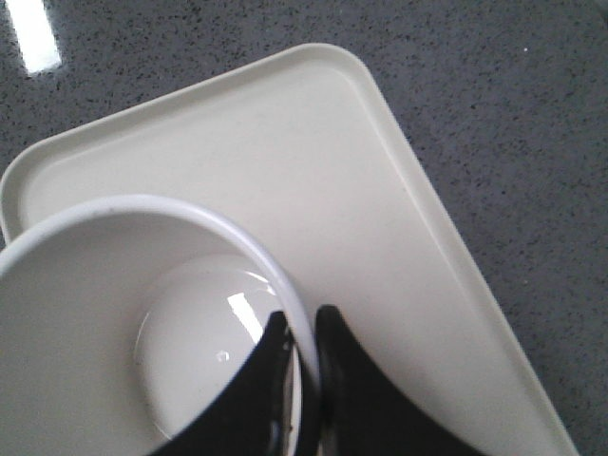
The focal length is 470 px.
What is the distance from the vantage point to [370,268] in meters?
0.260

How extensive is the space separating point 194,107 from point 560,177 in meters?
0.223

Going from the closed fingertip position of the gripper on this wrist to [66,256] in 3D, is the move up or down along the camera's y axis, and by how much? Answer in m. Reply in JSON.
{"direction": "up", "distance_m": 0.021}

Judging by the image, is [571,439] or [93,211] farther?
[571,439]

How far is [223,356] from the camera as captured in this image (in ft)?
0.584

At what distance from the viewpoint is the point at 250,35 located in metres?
0.300

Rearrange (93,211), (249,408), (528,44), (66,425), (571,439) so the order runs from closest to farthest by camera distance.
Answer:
(249,408), (93,211), (66,425), (571,439), (528,44)

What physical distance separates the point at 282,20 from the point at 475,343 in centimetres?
22.7

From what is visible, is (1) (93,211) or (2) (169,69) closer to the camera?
(1) (93,211)

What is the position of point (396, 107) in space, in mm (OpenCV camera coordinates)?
(59, -68, 291)

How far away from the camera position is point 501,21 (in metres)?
0.313

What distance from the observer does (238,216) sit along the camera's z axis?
26.5cm

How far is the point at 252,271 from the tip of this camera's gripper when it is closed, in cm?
6.9

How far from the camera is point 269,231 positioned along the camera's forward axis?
263 millimetres

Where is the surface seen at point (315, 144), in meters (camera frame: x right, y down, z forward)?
(0.009, -0.043, 0.279)

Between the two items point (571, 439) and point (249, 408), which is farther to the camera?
point (571, 439)

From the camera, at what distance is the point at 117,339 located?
0.171 m

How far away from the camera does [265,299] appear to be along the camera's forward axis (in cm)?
18.1

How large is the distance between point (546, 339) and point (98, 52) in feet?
1.014

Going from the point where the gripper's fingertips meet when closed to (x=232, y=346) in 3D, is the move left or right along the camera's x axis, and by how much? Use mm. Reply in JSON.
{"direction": "left", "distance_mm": 29}

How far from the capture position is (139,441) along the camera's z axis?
165 mm

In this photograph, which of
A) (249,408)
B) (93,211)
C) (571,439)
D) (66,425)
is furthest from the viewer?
(571,439)

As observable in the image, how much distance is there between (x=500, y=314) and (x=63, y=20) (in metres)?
0.311

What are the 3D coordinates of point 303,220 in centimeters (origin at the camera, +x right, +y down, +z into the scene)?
(0.1, 0.2, 26.6)

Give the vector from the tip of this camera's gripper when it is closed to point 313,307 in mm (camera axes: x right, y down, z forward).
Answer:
(4, 17, 136)

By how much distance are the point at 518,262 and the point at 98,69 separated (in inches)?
10.74

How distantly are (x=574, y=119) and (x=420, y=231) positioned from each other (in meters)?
0.128
